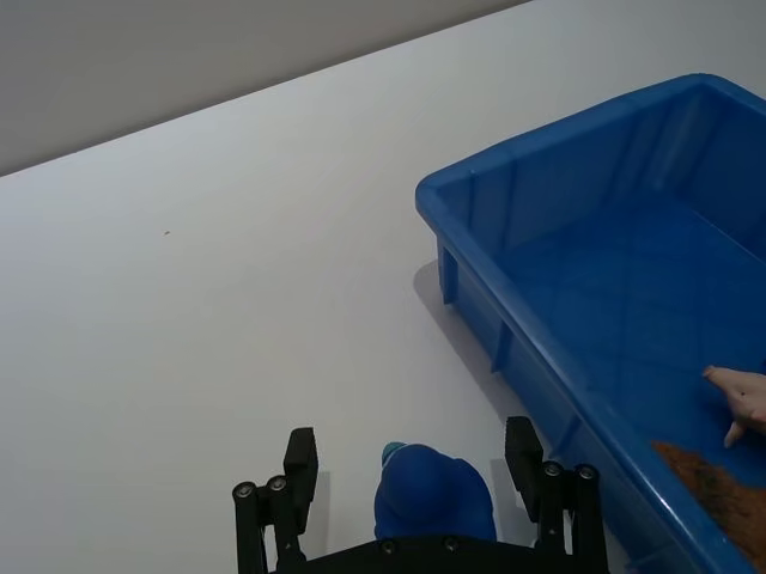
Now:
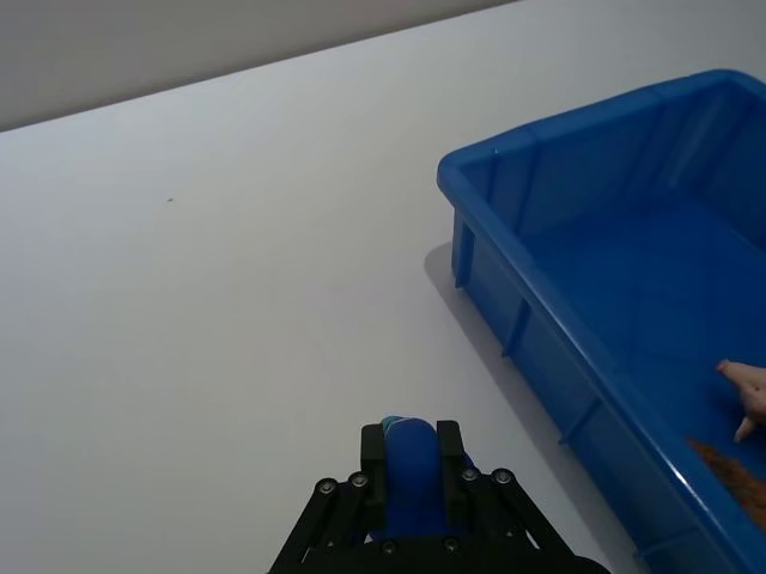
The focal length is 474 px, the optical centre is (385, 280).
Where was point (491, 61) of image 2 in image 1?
[475, 72]
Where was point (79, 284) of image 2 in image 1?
[81, 319]
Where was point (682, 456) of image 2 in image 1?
[656, 471]
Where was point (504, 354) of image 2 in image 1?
[493, 370]
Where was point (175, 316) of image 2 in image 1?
[173, 346]
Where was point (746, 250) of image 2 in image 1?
[733, 250]
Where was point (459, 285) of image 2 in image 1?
[447, 301]
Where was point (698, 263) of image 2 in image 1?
[685, 266]
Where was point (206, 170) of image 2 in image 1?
[199, 199]
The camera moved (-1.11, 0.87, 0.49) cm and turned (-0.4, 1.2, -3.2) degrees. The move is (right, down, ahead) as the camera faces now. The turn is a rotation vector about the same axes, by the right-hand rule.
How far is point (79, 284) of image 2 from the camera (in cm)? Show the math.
In image 1: (81, 319)
Lens distortion: small
Corrected for the turn = (81, 319) rotated by (0.4, -1.2, 3.2) degrees = (65, 299)
Shift in y = 299 − 284 = 15 px
Pixels from centre = 299 − 280 = 19 px
Depth = (focal length × move down − pixels from centre × move ahead) ÷ shift = (474 × 0.87 − 19 × 0.49) ÷ 15 = (412.38 − 9.31) ÷ 15 = 403.07 ÷ 15 = 26.9 cm
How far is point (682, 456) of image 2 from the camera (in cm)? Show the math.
In image 1: (656, 471)
Lens distortion: small
Corrected for the turn = (656, 471) rotated by (0.4, -1.2, 3.2) degrees = (631, 479)
Shift in x = 631 − 682 = -51 px
Pixels from centre = 631 − 385 = 246 px
Depth = (focal length × move right − pixels from centre × move ahead) ÷ shift = (474 × (-1.11) − 246 × 0.49) ÷ (-51) = (-526.14 − 120.54) ÷ (-51) = -646.68 ÷ (-51) = 12.7 cm
